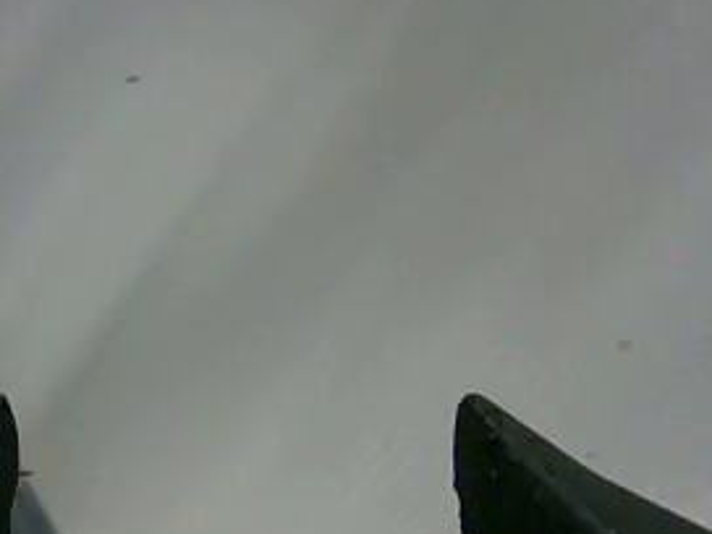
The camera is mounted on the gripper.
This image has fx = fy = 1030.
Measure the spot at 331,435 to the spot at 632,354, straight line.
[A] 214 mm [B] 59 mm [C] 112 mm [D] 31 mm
C

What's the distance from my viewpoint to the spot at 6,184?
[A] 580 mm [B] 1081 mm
A

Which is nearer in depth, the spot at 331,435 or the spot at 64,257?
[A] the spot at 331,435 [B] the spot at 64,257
A

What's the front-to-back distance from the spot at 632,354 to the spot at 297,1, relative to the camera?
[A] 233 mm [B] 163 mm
B

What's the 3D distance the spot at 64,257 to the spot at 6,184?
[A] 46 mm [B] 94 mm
B

